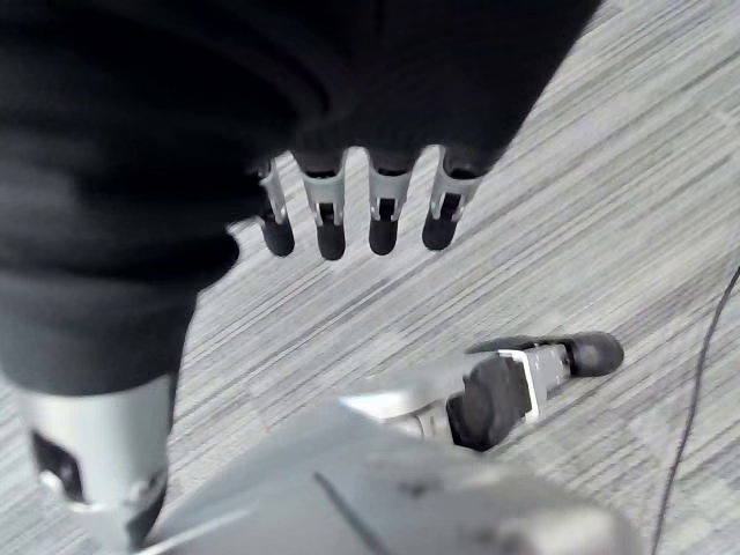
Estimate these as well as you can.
The estimated depth of point (155, 117) from the camera is 5 centimetres.
The distance from point (530, 518) to point (614, 394) is 44 centimetres.
Measured from the camera, point (614, 394) is 48 centimetres away.
The depth of point (527, 516) is 14 centimetres.
